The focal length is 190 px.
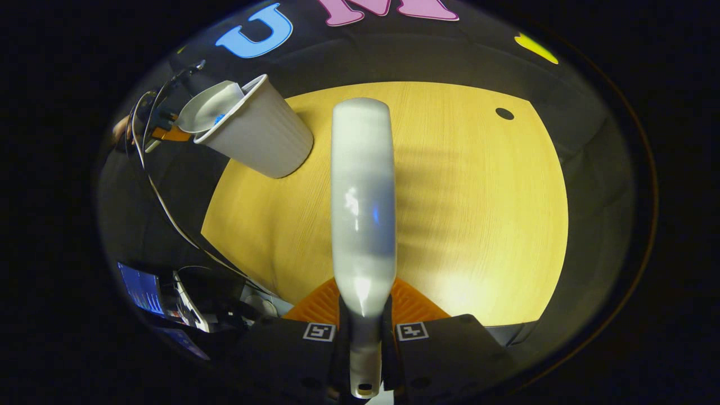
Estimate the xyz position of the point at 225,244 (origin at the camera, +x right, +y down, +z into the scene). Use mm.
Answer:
(-443, 139, 452)

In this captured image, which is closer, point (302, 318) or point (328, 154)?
point (302, 318)

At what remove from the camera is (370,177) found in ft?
0.307

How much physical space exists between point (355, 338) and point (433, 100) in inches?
20.68

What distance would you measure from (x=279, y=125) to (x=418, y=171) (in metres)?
0.302

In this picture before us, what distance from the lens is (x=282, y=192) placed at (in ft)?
1.390

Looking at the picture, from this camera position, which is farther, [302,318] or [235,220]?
[235,220]

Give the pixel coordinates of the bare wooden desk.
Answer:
(478,225)

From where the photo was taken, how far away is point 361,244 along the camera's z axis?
9.2 cm

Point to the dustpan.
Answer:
(210,107)

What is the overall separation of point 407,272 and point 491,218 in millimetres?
186

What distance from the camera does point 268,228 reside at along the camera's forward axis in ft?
1.338

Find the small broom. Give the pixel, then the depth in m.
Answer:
(363, 185), 0.093 m

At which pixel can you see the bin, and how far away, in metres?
(264, 138), 0.299 metres

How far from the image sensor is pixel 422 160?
333 mm

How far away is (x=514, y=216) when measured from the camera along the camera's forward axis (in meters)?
0.245

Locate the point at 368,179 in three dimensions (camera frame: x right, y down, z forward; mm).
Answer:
(4, -16, 93)

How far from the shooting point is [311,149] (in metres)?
0.437

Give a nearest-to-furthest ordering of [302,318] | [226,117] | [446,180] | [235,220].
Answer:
[302,318] → [226,117] → [446,180] → [235,220]

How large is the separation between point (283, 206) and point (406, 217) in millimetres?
288

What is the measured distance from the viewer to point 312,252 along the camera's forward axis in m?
0.352
